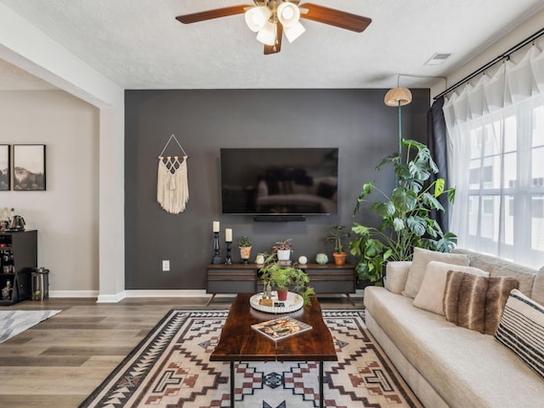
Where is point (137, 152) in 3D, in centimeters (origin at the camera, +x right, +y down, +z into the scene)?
(-173, -66, 402)

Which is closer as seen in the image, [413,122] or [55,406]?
[55,406]

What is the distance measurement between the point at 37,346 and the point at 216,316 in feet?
5.02

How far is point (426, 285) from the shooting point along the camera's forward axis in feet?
7.83

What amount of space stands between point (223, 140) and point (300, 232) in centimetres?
154

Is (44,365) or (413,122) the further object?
(413,122)

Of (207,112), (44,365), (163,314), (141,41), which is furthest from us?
(207,112)

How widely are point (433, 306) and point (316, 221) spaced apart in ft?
6.16

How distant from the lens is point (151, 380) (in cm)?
213

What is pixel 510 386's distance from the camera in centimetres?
136

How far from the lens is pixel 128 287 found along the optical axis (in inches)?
158

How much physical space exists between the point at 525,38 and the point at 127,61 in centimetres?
354

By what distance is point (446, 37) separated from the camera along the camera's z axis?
268cm

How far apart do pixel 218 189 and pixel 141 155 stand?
42.6 inches

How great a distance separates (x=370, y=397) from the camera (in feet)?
6.26

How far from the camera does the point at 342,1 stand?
218 cm

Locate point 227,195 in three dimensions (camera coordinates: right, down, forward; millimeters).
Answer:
(-548, -105, 3815)

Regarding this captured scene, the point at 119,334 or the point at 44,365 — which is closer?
the point at 44,365

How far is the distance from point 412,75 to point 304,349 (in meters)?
3.23

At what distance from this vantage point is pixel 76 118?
4.05 metres

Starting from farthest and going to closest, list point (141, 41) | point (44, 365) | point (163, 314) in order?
1. point (163, 314)
2. point (141, 41)
3. point (44, 365)

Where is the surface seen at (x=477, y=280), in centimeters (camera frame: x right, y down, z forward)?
(139, 52, 208)

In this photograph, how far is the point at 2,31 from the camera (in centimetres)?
227
